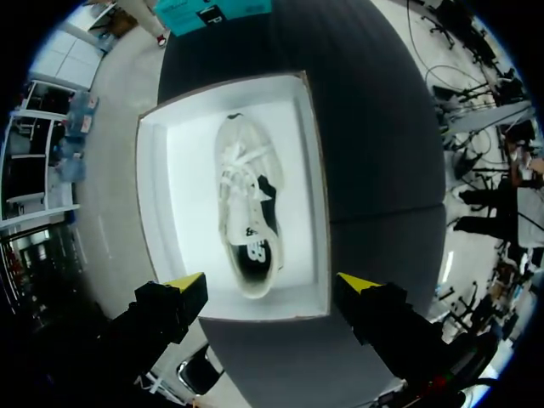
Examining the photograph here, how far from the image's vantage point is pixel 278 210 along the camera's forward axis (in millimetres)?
327

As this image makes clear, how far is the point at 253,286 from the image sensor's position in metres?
0.243

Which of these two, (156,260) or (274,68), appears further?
(274,68)

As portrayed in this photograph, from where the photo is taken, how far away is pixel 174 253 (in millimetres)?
323

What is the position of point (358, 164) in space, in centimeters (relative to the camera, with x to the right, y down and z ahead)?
(16.3, -8.6, 30.9)

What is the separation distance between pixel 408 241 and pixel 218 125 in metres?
0.480

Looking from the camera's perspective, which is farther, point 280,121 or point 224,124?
point 280,121

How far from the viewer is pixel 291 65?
287 mm

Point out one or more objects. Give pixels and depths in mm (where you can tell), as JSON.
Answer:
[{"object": "cream shoe", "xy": [247, 221], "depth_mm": 237}, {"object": "white shoebox", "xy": [319, 213]}]

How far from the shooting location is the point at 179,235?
1.128 ft

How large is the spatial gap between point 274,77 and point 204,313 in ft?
1.320

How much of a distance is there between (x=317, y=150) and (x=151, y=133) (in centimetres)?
30.3

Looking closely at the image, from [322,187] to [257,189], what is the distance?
88mm

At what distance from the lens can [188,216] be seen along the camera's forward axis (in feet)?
1.108

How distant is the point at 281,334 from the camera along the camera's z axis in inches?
14.50

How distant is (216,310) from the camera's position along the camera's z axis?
0.278 metres

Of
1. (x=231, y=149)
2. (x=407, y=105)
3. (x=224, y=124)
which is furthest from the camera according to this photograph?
(x=407, y=105)

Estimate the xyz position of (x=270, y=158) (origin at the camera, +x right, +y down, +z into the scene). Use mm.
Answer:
(-4, -80, 277)
